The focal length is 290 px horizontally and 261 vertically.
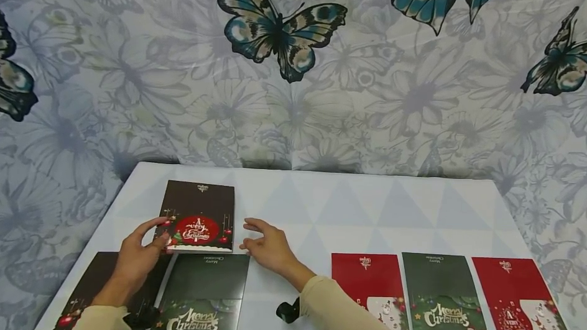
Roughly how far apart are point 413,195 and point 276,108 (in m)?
0.44

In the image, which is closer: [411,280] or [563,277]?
[563,277]

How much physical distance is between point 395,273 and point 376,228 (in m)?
0.12

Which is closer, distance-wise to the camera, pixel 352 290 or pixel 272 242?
pixel 272 242

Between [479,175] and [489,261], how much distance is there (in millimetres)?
316

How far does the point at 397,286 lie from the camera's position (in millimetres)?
586

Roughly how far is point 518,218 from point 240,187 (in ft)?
2.41

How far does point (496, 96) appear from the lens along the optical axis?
1.834 ft

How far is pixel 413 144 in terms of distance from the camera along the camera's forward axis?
700 mm

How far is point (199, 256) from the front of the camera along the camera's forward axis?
0.64 meters

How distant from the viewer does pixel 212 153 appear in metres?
0.77

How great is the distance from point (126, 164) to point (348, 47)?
25.53 inches

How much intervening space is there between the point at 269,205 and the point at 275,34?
42.4 cm

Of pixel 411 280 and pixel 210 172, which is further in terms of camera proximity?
pixel 411 280

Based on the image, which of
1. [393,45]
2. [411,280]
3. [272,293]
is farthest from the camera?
[411,280]

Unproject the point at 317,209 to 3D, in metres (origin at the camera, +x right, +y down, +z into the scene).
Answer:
(0.062, 0.123, 0.722)

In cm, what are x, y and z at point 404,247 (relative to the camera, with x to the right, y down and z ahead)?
(25.5, 21.1, 63.6)

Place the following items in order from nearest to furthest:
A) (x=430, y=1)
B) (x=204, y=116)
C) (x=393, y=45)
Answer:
(x=430, y=1)
(x=393, y=45)
(x=204, y=116)

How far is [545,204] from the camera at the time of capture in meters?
0.59

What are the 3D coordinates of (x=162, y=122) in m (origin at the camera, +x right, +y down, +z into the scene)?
(-0.283, -0.104, 0.675)

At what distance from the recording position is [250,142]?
0.80 m

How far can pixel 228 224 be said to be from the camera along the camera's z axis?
685mm

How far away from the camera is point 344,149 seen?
75.3 cm
